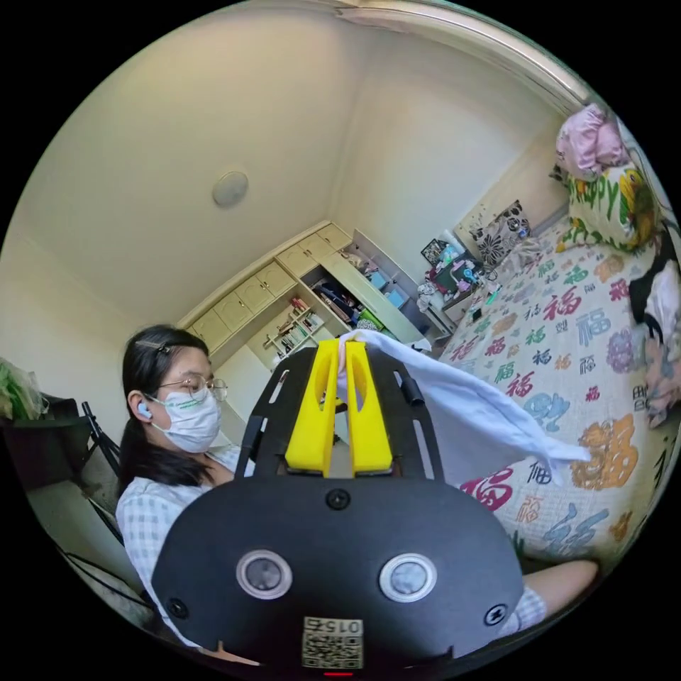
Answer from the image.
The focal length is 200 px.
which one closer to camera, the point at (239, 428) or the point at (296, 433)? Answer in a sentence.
The point at (296, 433) is the nearer one.
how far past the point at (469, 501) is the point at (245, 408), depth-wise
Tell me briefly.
Something like 2.98 meters.
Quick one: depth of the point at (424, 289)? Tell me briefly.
Estimated at 2.48 meters.
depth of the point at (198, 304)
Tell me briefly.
Around 2.54 meters.
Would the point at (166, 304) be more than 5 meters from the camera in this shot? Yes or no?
No.
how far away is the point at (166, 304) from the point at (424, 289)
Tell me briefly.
3.41 meters
